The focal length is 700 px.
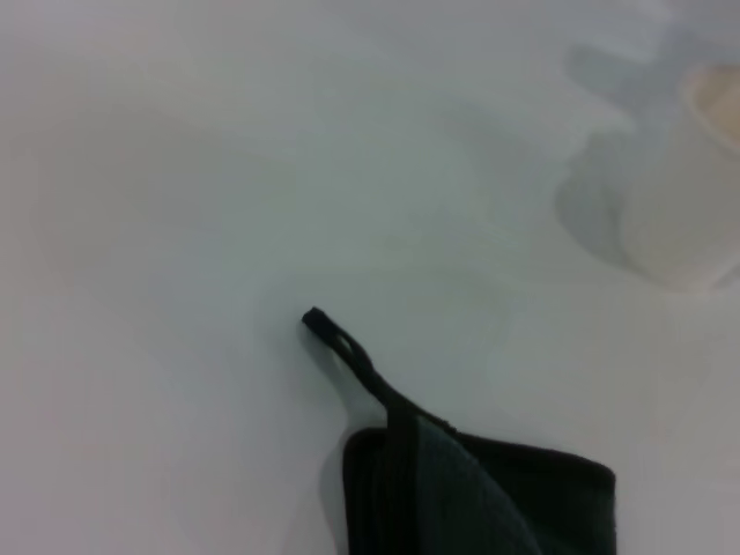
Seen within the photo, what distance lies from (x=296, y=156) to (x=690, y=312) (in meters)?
0.19

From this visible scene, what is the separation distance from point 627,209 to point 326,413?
0.574 ft

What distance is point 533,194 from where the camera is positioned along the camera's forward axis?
34.2cm

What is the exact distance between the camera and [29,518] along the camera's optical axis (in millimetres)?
203

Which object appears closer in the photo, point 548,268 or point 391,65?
point 548,268

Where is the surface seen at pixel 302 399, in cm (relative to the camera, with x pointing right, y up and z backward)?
(-2.1, -4.1, -24.5)

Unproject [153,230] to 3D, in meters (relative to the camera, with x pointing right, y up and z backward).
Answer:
(-0.083, 0.020, -0.280)

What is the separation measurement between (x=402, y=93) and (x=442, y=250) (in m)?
0.11

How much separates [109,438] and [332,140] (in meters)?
0.18

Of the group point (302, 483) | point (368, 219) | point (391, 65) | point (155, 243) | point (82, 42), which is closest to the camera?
point (302, 483)

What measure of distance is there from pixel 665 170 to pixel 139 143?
8.72 inches

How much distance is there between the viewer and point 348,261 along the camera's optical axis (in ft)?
0.95

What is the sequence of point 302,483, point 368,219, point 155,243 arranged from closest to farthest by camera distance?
point 302,483, point 155,243, point 368,219

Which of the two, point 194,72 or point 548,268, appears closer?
point 548,268

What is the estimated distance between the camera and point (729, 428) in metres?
0.28

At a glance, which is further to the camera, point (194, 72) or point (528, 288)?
point (194, 72)

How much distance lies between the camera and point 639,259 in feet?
1.05

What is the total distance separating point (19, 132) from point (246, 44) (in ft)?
0.42

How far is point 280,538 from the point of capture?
0.700 ft

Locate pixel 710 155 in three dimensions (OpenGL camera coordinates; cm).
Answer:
(12.9, 4.7, -26.5)

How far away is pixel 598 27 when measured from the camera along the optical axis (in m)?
0.46

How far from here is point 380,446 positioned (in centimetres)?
23.3

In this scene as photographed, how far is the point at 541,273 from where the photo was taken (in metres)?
0.31
